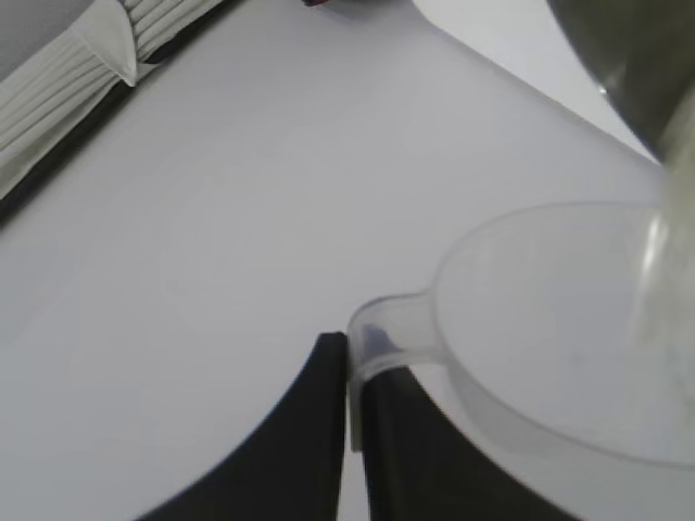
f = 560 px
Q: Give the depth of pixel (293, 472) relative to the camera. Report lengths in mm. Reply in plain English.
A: Pixel (293, 472) sits about 71mm away.
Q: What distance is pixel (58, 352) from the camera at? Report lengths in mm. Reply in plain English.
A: Roughly 440mm from the viewpoint.
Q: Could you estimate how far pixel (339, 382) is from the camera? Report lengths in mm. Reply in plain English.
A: Around 98mm.
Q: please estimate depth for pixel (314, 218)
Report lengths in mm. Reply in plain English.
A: 416mm or so.
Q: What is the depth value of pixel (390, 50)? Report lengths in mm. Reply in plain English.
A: Roughly 447mm.
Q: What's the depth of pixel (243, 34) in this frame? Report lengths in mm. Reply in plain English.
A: Pixel (243, 34) sits about 499mm away.
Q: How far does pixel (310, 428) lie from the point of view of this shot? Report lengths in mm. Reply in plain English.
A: 83mm.
